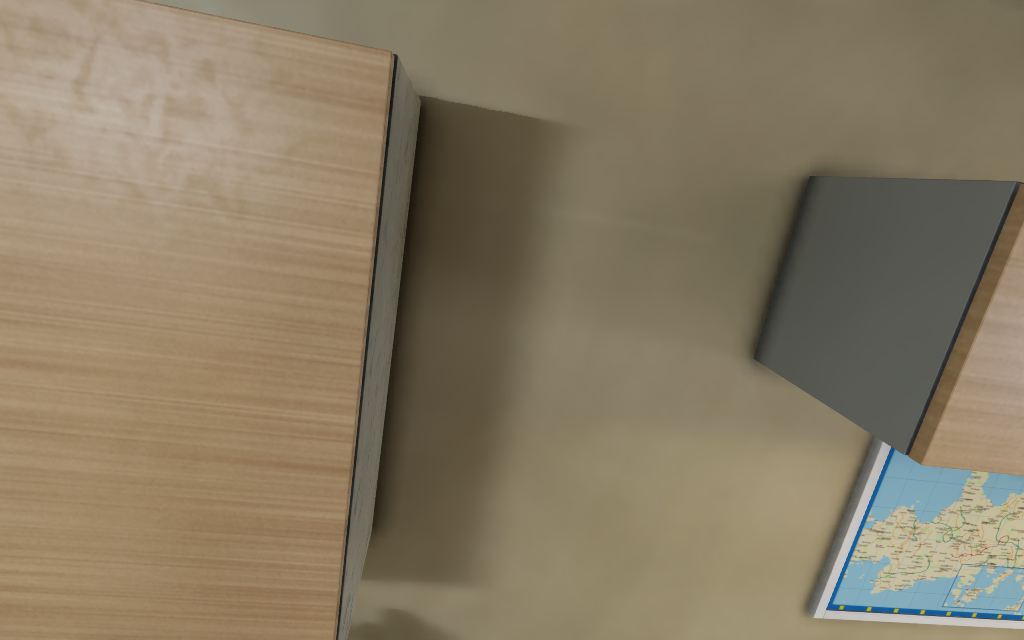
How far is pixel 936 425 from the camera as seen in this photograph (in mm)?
534

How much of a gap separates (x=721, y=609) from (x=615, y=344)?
0.591 m

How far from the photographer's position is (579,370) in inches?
32.37

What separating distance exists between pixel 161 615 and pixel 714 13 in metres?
0.939

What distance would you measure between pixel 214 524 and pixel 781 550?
945 mm

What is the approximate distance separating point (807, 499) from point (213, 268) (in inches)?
39.42

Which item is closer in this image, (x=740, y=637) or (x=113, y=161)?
(x=113, y=161)

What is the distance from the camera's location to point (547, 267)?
2.527 ft

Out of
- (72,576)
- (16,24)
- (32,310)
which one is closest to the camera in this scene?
(16,24)

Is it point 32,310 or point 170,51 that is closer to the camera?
point 170,51

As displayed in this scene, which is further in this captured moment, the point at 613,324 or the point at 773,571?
the point at 773,571

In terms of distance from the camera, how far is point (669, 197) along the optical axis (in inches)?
29.93

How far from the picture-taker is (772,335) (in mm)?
806

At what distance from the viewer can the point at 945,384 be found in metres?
0.530

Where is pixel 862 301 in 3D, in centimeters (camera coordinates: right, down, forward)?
(43.3, -2.3, 64.5)

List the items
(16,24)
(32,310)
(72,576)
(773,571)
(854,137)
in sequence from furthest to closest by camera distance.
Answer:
(773,571) → (854,137) → (72,576) → (32,310) → (16,24)

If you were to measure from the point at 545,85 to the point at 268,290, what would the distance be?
1.538ft

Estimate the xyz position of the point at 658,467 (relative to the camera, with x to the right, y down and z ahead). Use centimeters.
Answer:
(24.9, 25.1, 88.8)

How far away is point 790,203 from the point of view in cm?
78.2

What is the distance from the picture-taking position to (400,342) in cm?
77.8

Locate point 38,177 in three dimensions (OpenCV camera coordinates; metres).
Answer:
(-0.347, -0.104, 0.382)

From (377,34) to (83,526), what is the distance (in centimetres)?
61.7

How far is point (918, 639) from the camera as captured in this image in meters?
1.072
